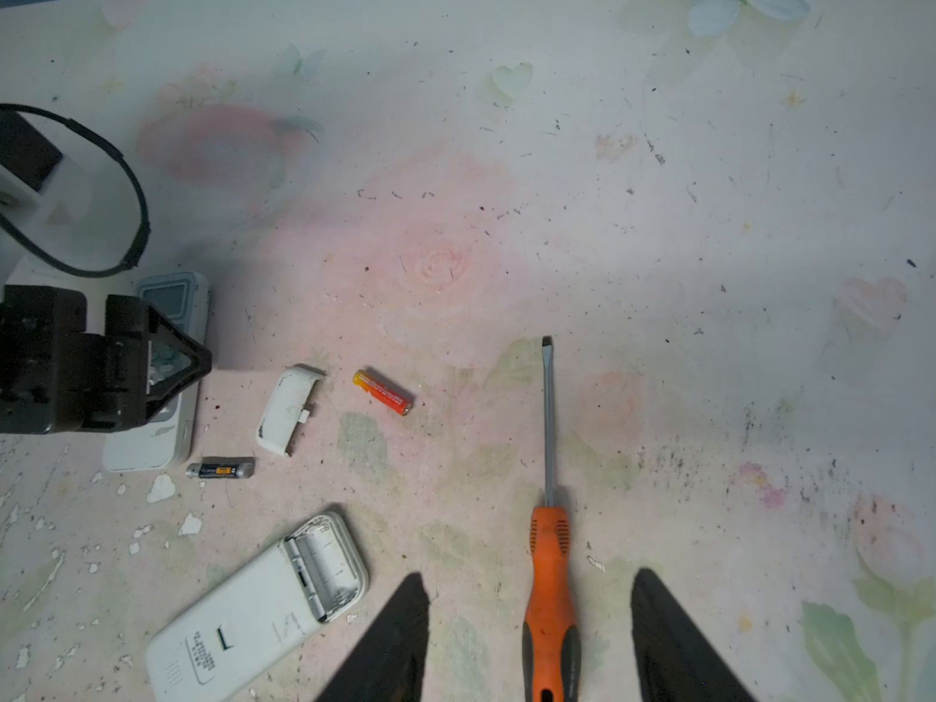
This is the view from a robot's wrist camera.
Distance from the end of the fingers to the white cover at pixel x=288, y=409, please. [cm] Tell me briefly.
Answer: Distance from the fingertips to the white cover: 23.6 centimetres.
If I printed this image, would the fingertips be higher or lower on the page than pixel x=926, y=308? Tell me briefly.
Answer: The fingertips are lower in the image.
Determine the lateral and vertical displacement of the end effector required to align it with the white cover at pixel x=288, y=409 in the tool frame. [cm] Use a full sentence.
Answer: It's 15.6 centimetres left and 5.9 centimetres down in the gripper's frame.
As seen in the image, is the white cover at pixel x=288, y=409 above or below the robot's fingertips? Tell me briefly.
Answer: In the image, the white cover at pixel x=288, y=409 is above the robot's fingertips.
